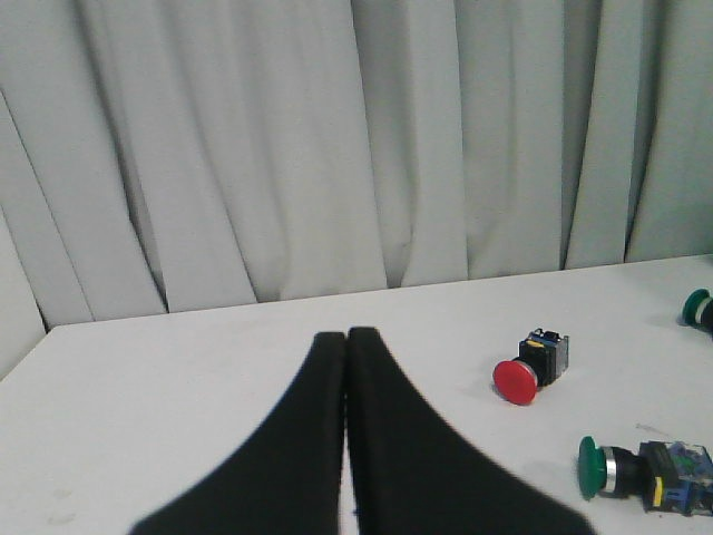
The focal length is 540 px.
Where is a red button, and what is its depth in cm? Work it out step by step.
Location: (516, 381)
Endpoints: (495, 382), (536, 382)
Size in the image = 536 - 495 = 41 px
True size: about 3.8 cm
Depth = focal length * true size / size in the image = 540 * 3.8 / 41 = 50.0 cm
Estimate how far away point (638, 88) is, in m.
0.628
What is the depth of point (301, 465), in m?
0.071
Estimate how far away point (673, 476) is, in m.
0.348
